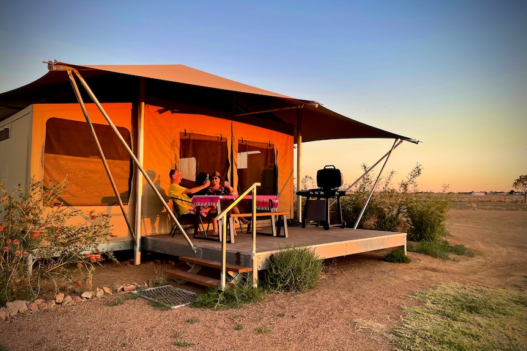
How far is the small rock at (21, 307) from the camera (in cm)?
321.5
